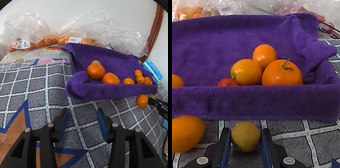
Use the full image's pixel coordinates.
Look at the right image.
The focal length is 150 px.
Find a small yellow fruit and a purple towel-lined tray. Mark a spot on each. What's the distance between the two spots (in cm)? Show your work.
Small yellow fruit: pixel (245, 136), depth ≈ 10.7 cm
Purple towel-lined tray: pixel (218, 101), depth ≈ 13.1 cm
Gap in the image plane ≈ 3.4 cm
Depth gap = 13.1 - 10.7 = 2.4 cm
Total distance = √(gap in the image plane² + depth gap²) = √(3.4² + 2.4²) = 4.2 cm
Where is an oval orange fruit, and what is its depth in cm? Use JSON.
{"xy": [182, 132], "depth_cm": 11.0}
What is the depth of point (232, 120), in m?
0.146
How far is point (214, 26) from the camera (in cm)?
26.9
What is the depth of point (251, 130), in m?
0.110
